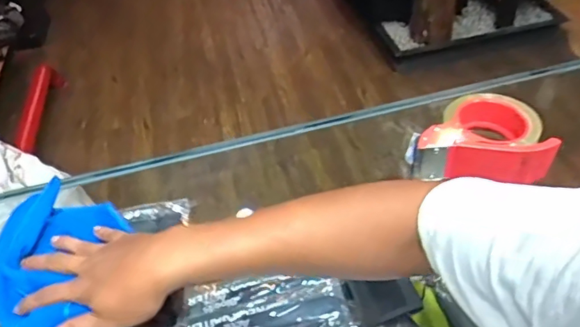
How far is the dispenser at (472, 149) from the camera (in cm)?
58.6
